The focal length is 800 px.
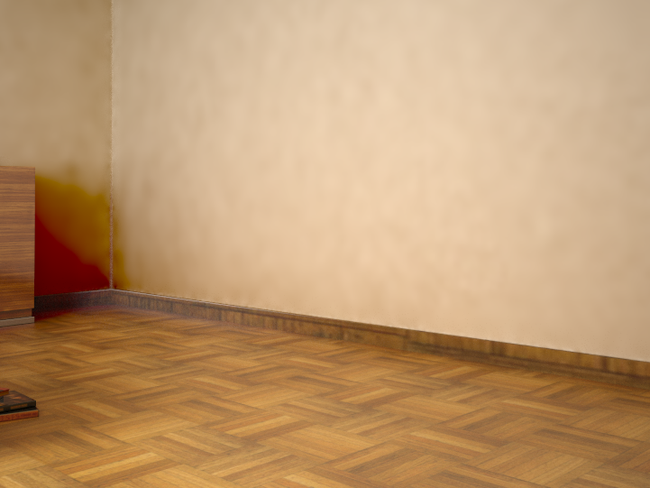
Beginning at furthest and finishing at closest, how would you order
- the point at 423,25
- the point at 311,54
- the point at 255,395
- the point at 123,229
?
the point at 123,229, the point at 311,54, the point at 423,25, the point at 255,395

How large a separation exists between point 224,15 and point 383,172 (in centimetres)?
150

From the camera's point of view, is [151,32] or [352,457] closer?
[352,457]

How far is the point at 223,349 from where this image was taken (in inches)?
148

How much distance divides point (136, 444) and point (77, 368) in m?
1.13

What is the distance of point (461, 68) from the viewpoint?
136 inches

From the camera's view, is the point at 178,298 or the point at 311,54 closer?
the point at 311,54

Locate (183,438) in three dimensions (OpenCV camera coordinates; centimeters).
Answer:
(-42, 57, 239)

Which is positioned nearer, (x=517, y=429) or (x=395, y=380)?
(x=517, y=429)

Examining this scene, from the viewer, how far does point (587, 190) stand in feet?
10.3

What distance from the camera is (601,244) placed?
10.2ft

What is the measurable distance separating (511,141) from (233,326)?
6.28ft

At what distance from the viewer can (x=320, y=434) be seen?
2451 mm

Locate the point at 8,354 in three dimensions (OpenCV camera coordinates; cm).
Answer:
(-145, 50, 366)

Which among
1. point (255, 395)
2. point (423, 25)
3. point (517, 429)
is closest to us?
point (517, 429)

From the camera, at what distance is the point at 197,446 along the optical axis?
2.33 m

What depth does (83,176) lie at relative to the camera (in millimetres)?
5226

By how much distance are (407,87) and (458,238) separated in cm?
73

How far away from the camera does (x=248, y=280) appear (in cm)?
448

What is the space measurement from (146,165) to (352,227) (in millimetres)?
1799

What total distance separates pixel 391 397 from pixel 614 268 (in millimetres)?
975

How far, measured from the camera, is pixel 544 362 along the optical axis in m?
3.29

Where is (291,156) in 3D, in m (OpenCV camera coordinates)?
(-0.18, -0.46, 4.20)
